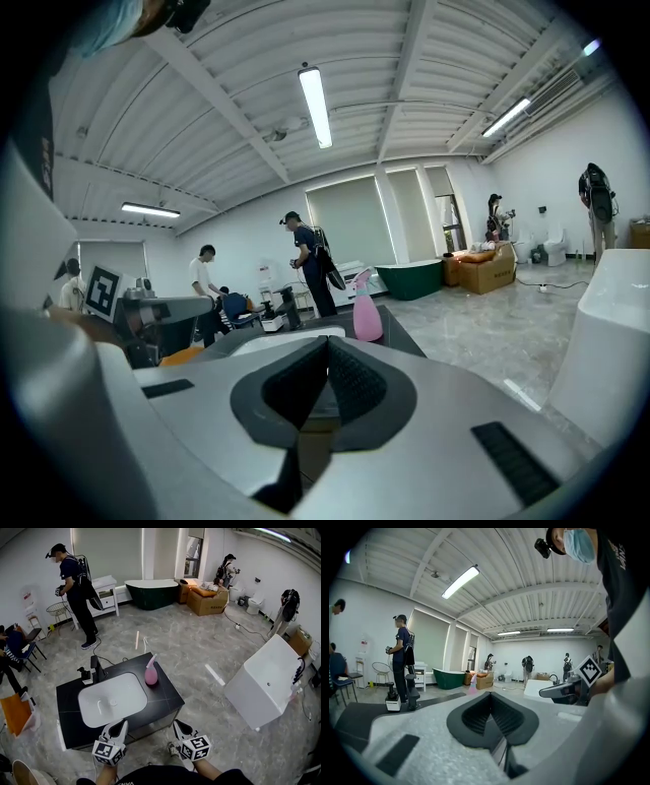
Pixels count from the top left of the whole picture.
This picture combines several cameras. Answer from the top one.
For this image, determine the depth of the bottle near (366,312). About 0.43 m.
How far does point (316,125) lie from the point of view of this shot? About 1.48 m.
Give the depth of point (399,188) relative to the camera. About 3.06 m.
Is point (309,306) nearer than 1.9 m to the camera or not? No.
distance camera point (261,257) About 3.30 m.
